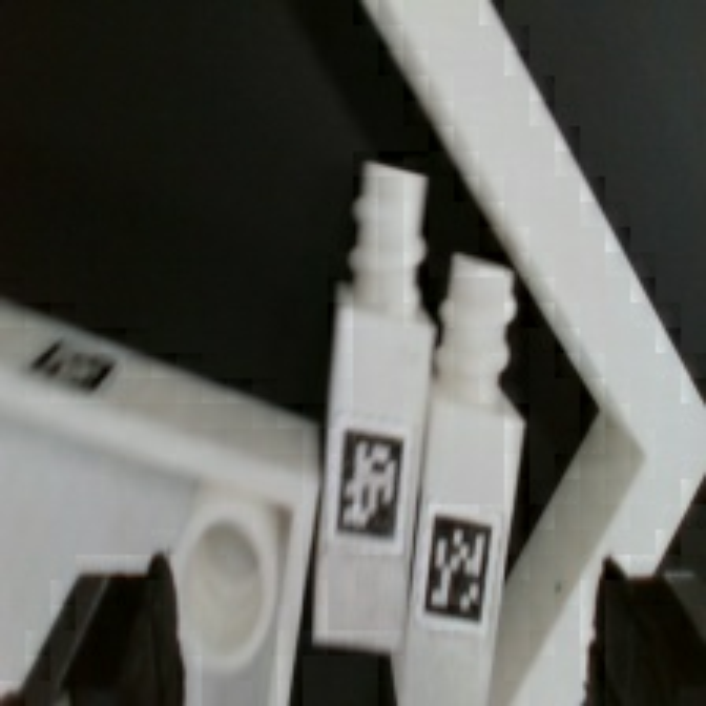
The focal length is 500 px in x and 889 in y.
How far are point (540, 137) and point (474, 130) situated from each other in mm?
20

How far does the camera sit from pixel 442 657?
0.170 meters

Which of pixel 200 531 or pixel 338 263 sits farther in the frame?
pixel 338 263

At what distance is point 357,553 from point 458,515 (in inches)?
1.34

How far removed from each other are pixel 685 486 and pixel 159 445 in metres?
0.172

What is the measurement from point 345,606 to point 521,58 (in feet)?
0.406

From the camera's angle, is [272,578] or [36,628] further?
[36,628]

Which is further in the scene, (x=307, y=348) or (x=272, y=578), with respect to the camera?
(x=307, y=348)

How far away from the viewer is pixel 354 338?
6.13 inches

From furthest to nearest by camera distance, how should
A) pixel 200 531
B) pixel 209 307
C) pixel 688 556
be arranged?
pixel 688 556
pixel 209 307
pixel 200 531

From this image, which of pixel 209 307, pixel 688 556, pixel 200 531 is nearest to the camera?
pixel 200 531

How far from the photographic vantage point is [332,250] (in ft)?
0.590

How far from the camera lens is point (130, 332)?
0.177 m

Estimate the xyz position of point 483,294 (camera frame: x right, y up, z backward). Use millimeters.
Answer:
(41, 10, -164)

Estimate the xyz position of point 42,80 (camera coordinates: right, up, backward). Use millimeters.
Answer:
(-105, 50, -166)

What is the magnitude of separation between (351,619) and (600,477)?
94 mm

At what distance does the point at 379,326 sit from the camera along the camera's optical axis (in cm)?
15.6

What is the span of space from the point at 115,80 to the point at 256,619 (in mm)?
112

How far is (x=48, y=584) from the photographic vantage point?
18.2cm

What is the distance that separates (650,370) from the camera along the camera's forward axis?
16.3 cm

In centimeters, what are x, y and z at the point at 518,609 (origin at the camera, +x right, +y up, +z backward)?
(6.0, -5.6, -18.8)

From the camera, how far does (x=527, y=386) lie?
19.2 centimetres

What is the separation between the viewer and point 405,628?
169mm
